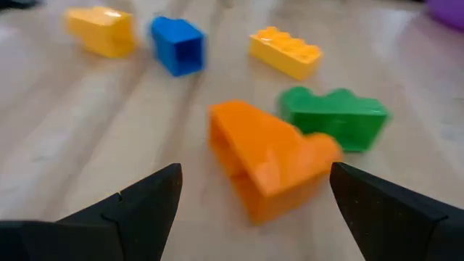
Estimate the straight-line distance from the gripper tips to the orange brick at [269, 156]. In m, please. That's about 0.010 m.
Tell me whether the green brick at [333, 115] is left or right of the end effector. My answer: right.
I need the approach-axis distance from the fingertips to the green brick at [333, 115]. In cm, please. The green brick at [333, 115] is 3.9 cm ahead.
